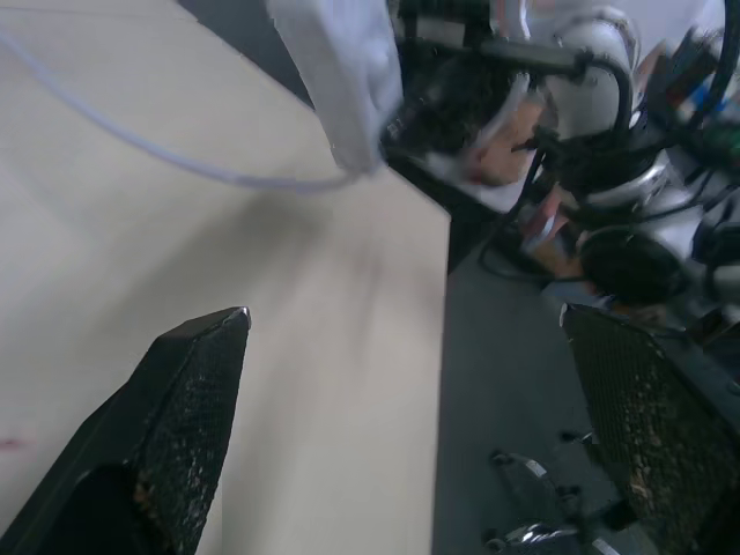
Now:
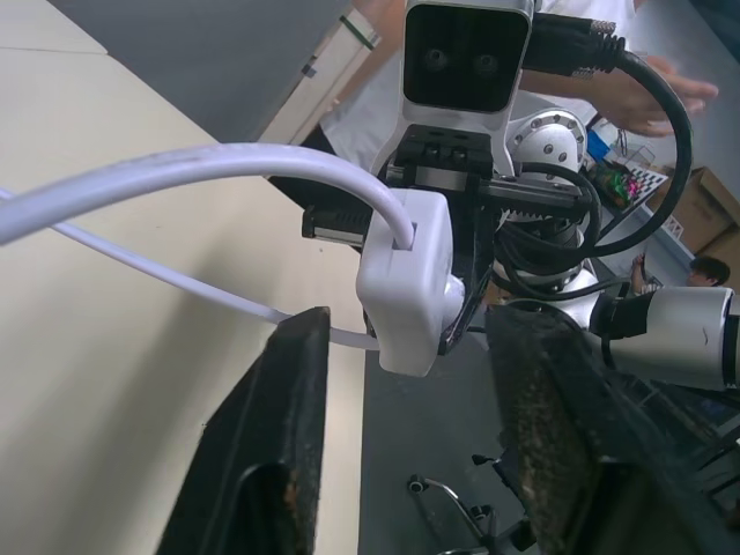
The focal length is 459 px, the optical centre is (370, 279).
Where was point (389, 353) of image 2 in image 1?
moved
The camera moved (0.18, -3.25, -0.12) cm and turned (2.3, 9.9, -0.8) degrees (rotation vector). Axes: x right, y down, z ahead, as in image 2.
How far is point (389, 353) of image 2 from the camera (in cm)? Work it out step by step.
In image 1: it moved, so can't triangulate
Estimated depth ~ 10.6 cm
